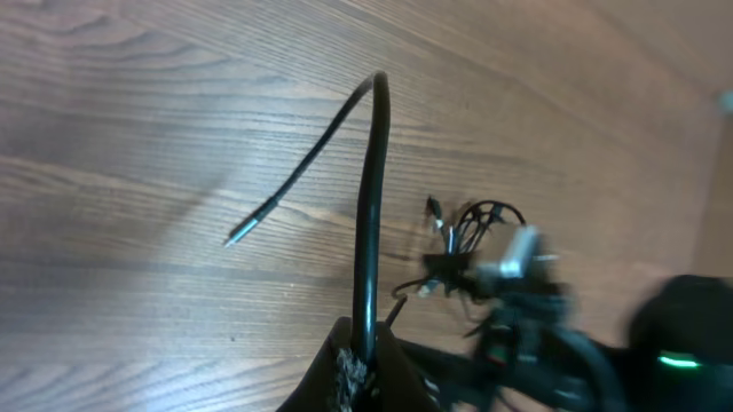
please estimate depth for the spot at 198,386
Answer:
About 0.355 meters
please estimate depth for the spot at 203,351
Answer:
About 0.353 meters
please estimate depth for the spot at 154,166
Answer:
About 0.316 meters
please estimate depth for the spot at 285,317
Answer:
About 0.389 meters
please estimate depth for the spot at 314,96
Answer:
About 0.374 meters
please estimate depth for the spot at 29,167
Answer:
About 0.278 meters
